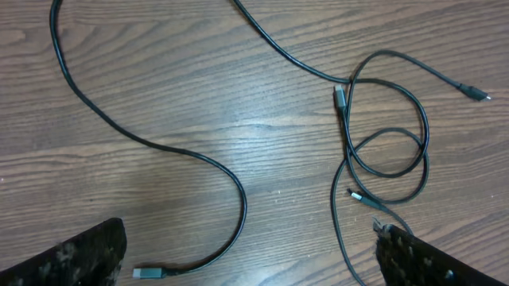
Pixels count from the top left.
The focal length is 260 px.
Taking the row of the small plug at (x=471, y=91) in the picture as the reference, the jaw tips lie below it.
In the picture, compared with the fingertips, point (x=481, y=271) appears lower.
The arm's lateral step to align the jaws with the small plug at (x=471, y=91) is 0.28m right.
